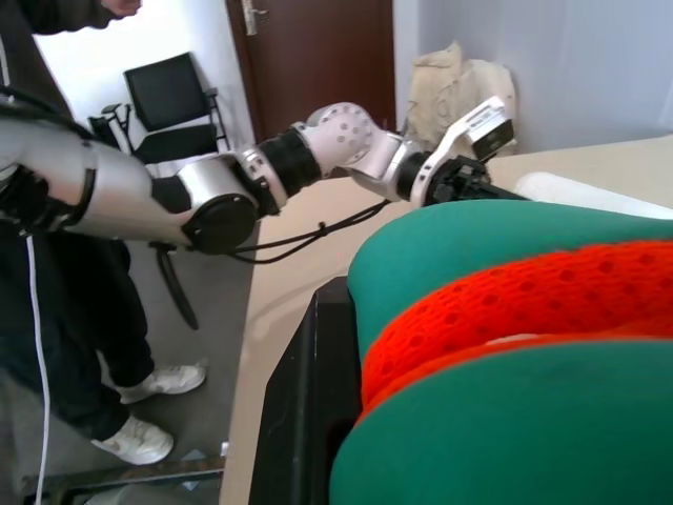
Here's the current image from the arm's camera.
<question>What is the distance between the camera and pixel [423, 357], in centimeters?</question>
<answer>Pixel [423, 357] is at a depth of 6.3 cm.</answer>
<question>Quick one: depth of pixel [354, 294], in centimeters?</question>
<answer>The camera is separated from pixel [354, 294] by 7.8 cm.</answer>
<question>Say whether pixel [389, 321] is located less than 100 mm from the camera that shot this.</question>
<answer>Yep.</answer>
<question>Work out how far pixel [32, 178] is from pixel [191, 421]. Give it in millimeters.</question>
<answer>Going straight from pixel [32, 178] to pixel [191, 421] covers 881 mm.</answer>
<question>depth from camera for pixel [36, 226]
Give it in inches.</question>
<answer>The distance from the camera to pixel [36, 226] is 10.5 in.</answer>
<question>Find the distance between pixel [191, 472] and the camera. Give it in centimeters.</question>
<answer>The range from the camera to pixel [191, 472] is 89.7 cm.</answer>
